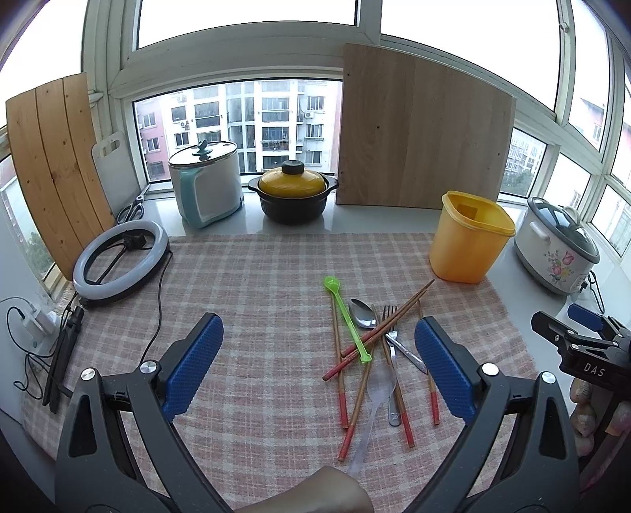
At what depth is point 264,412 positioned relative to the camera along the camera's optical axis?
0.778 feet

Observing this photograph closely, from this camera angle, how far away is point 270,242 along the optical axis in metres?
0.480

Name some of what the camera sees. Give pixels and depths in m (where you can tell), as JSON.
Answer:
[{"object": "green plastic spoon", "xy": [347, 319], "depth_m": 0.336}, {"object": "checked cloth", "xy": [256, 300], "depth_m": 0.368}, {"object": "metal fork", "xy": [391, 335], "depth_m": 0.325}, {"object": "large wooden board", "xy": [422, 134], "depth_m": 0.522}, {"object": "ring light", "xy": [120, 260]}, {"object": "yellow lid", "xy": [292, 195], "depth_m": 0.482}]

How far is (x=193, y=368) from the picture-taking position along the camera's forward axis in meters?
0.078

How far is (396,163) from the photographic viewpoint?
563 millimetres

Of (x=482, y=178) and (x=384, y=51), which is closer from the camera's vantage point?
(x=384, y=51)

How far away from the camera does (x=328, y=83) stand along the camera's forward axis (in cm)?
53.2

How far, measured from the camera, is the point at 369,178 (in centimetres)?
58.3

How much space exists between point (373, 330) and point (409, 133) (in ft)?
1.549

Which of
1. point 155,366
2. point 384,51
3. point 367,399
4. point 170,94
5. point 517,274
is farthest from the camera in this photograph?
point 170,94

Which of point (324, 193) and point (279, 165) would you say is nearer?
point (324, 193)

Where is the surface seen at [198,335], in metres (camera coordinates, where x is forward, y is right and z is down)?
(0.089, -0.049, 0.035)

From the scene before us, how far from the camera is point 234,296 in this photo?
37.0cm

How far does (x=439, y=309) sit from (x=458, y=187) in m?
0.425

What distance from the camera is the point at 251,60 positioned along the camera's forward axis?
0.422 m

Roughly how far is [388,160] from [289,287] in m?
0.396

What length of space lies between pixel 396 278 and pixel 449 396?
365mm

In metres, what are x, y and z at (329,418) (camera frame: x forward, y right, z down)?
(0.237, 0.015, 0.198)
